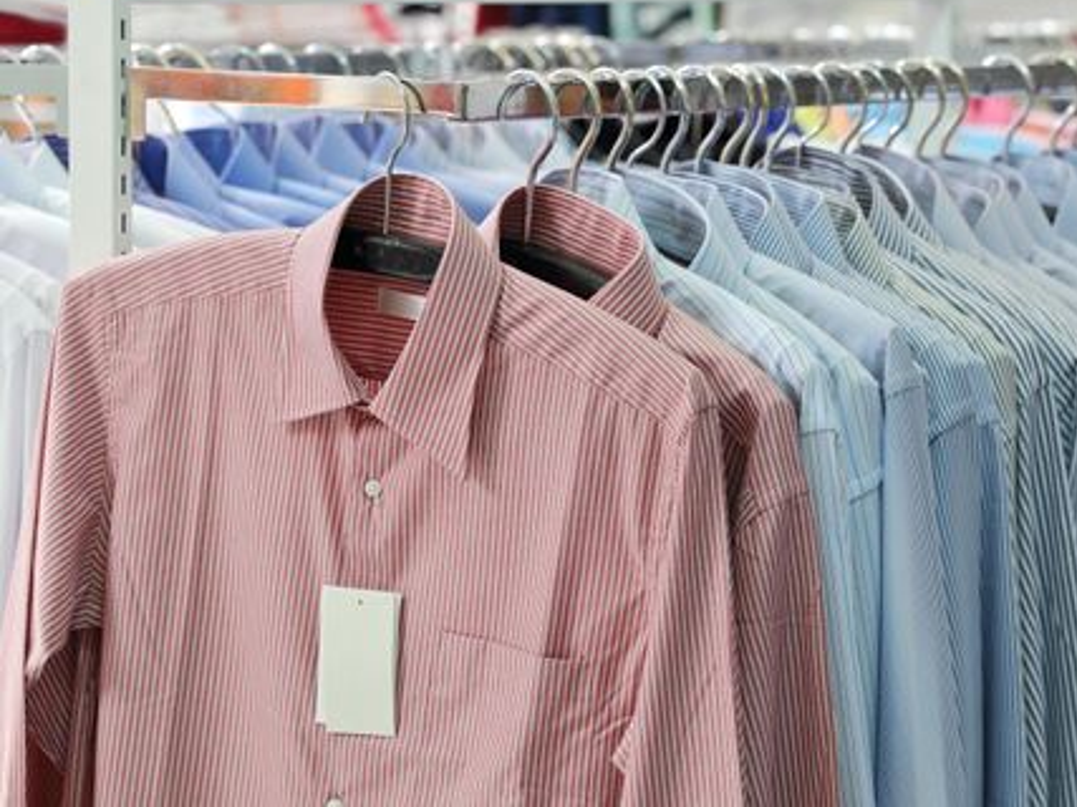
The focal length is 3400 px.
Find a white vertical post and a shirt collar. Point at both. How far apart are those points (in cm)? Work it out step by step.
White vertical post: pixel (99, 119), depth ≈ 236.8 cm
Shirt collar: pixel (435, 334), depth ≈ 223.8 cm
Offset in the image plane ≈ 28.6 cm
Depth offset = 236.8 − 223.8 = 13.0 cm
Distance = √(offset in the image plane² + depth offset²) = √(28.6² + 13.0²) = 31.4 cm
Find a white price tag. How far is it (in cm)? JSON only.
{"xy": [359, 661], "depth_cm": 227.0}
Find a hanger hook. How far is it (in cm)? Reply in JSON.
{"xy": [548, 142], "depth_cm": 233.1}
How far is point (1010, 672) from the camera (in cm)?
248.7
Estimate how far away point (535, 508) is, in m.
2.241
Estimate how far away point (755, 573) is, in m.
2.228
